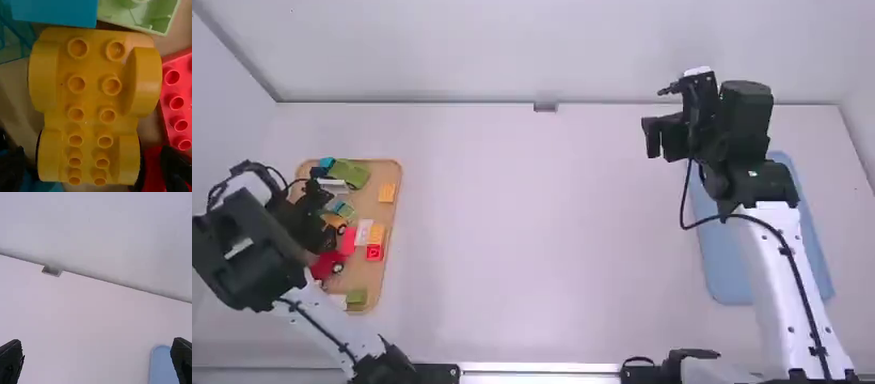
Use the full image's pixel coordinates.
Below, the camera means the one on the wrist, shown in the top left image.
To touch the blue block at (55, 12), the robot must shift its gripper 1.4 centimeters to the left, 7.6 centimeters up and 0.5 centimeters back.
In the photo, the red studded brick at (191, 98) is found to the right of the gripper.
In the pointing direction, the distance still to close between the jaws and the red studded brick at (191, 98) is 1.2 centimeters.
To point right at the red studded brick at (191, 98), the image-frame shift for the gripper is up.
